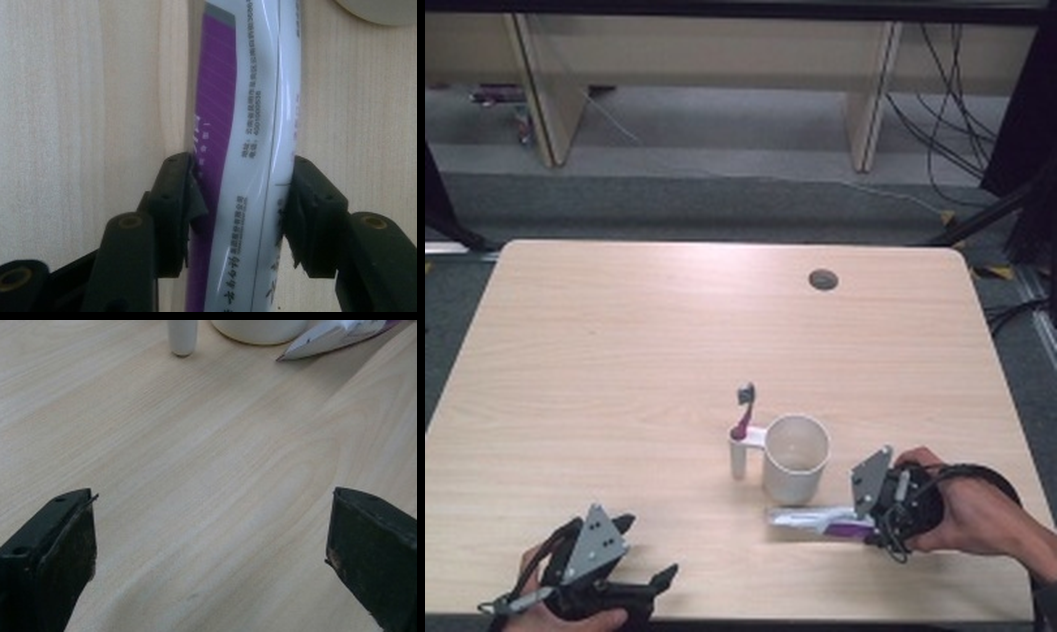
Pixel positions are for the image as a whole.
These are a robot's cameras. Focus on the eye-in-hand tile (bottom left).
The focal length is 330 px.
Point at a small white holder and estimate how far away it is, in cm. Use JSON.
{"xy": [181, 328], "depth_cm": 19.0}
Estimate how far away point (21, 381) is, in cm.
19.5
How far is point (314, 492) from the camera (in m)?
0.154
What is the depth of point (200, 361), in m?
0.209
